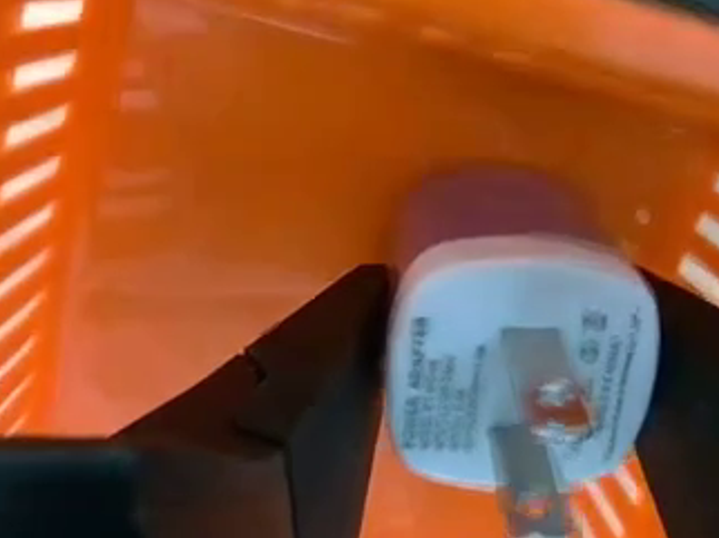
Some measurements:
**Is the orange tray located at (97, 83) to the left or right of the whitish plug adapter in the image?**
left

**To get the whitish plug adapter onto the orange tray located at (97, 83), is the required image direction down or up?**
up

